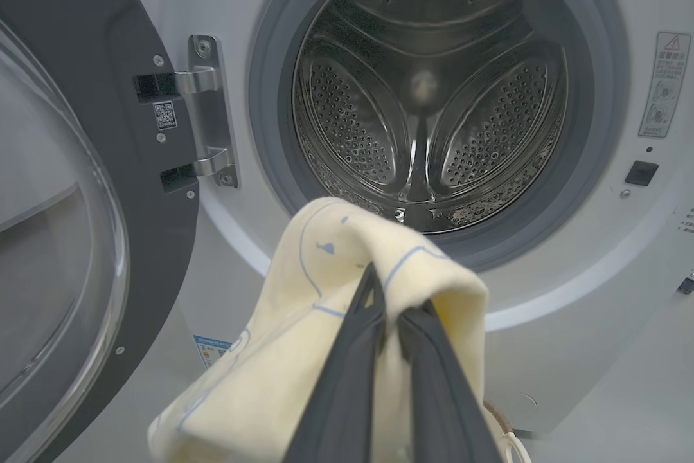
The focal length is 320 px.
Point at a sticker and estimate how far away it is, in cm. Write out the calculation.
Pixel: (672, 42)
Edges: (654, 137), (675, 33)
Apparent size = √((675 - 654)² + (137 - 33)²) = 106 px
Actual size ≈ 7.7 cm
Depth = focal length · actual size / apparent size = 320 · 7.7 / 106 = 23.2 cm
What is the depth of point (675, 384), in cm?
62.3
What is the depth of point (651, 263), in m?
0.31
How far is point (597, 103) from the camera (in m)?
0.25
